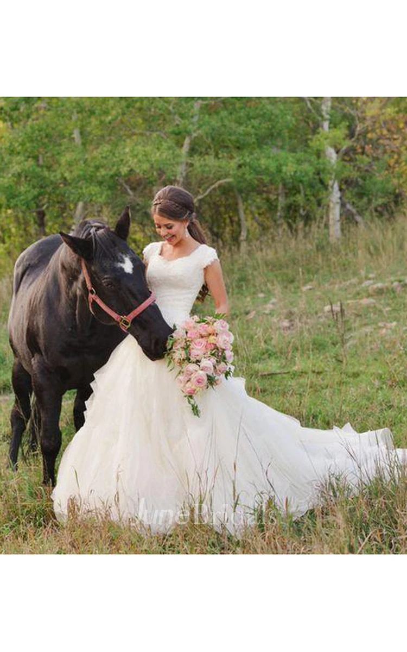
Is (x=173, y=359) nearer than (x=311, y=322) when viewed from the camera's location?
Yes

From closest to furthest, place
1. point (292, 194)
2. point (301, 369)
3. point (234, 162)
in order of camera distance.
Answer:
point (301, 369)
point (234, 162)
point (292, 194)

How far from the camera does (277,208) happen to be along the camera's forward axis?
14570 mm

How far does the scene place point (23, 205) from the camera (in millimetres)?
11469

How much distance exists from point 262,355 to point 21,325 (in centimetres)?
327

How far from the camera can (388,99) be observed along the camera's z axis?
48.4 feet

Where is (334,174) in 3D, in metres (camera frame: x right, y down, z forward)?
(2.28, -2.64, 13.29)

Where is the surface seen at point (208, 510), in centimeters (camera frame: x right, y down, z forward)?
(3, 101, 416)

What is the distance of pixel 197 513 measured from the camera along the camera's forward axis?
4125mm

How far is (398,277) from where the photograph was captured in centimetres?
1002

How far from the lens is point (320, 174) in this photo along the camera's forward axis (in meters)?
13.2

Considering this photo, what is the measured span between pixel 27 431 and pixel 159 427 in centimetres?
187

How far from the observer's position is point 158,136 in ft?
37.9

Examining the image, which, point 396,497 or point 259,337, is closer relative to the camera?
point 396,497

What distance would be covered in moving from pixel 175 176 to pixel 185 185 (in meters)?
0.69

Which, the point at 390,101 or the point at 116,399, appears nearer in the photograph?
the point at 116,399

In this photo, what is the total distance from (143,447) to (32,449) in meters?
1.76

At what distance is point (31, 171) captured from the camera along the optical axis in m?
11.1

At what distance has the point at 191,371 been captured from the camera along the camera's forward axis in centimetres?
411

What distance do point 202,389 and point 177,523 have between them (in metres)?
0.74

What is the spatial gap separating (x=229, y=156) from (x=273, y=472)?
28.5ft

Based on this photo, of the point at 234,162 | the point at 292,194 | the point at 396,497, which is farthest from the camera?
the point at 292,194

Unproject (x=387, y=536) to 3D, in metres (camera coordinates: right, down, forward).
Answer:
(0.98, 1.12, 4.04)
